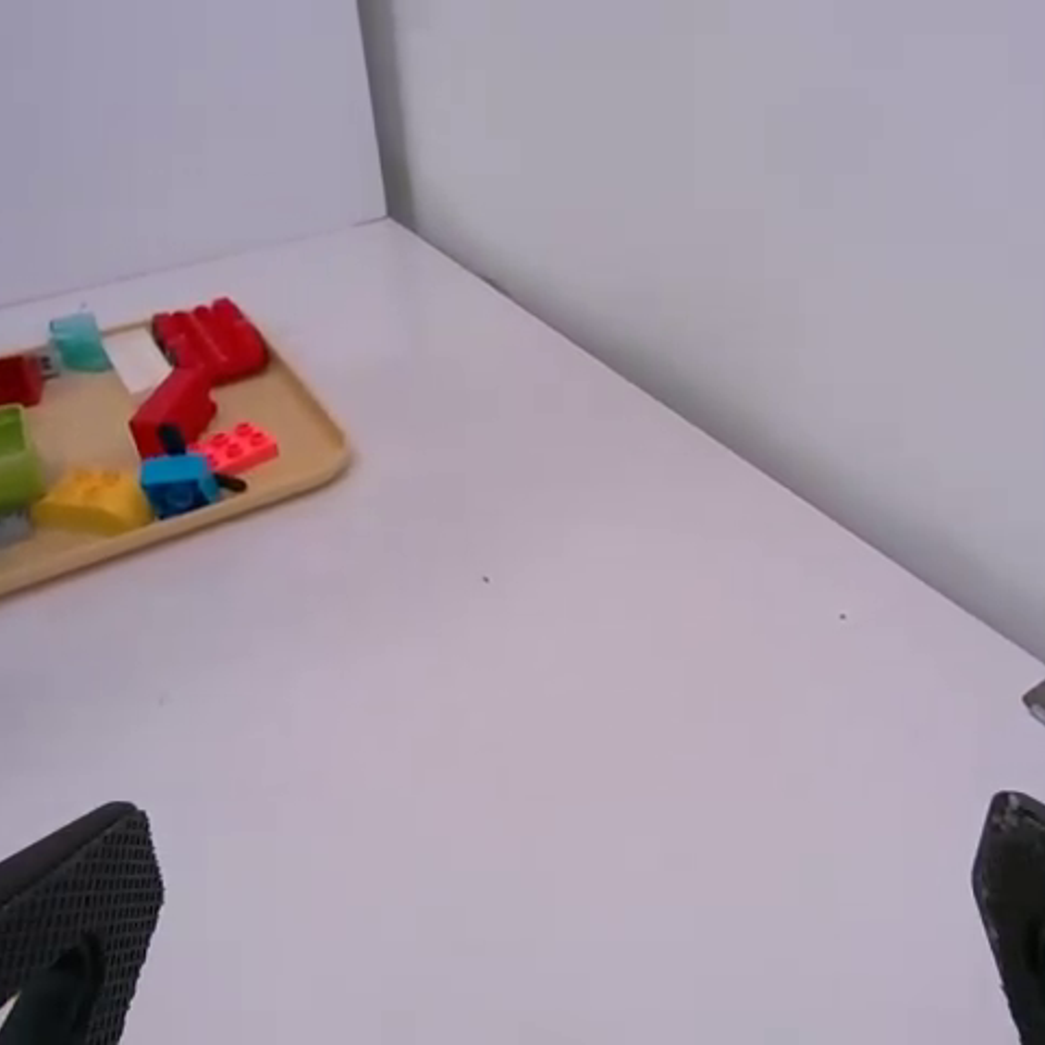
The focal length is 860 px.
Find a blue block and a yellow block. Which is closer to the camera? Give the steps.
Blue block: pixel (79, 342), depth ~ 59.0 cm
Yellow block: pixel (92, 499), depth ~ 45.2 cm
Compare the depths: 45.2 < 59.0
Answer: yellow block
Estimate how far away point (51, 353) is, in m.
0.600
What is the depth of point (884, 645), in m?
0.395
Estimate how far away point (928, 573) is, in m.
0.451
